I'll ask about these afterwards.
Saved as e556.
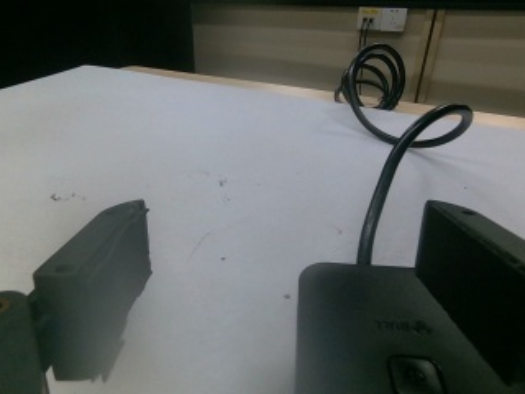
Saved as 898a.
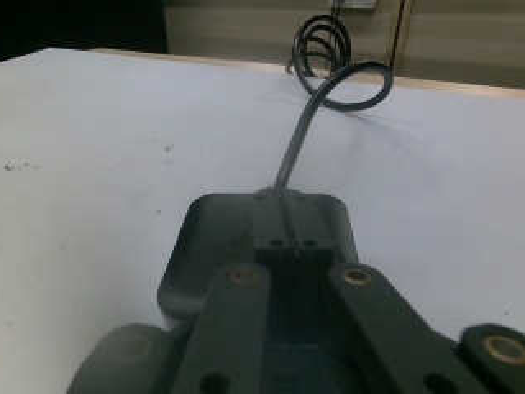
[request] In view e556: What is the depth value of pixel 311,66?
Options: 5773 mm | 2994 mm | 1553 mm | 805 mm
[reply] 1553 mm
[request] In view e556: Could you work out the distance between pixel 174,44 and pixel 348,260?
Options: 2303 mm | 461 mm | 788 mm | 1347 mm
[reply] 1347 mm
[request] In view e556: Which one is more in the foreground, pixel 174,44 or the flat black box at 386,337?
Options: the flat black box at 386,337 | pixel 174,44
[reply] the flat black box at 386,337
